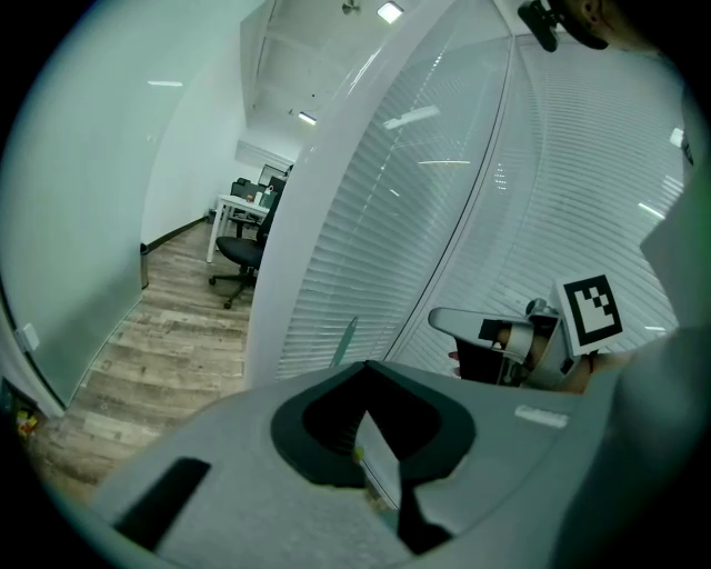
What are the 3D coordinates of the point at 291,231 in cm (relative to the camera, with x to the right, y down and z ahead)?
(-10.7, -7.8, 23.8)

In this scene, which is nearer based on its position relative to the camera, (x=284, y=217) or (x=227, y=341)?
(x=284, y=217)

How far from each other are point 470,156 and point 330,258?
522 mm

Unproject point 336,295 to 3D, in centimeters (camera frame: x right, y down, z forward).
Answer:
(-5.8, 2.7, 37.4)

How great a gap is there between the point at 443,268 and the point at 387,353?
0.365 metres

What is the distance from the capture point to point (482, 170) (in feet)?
1.350

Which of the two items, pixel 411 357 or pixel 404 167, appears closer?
pixel 404 167

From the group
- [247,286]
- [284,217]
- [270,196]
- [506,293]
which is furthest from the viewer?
[270,196]

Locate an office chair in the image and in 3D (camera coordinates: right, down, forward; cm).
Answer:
(237,253), at (-96.2, -22.5, 111.0)

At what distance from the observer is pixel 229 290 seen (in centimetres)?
135.6

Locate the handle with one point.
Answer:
(347,339)

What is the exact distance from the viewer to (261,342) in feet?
0.973

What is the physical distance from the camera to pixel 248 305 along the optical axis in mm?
1331

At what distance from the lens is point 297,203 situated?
8.80 inches

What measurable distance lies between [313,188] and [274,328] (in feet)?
0.857

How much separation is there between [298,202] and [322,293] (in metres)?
0.193

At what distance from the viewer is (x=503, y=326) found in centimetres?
12.2

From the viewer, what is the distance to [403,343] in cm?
57.3

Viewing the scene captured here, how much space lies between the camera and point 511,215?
375 millimetres
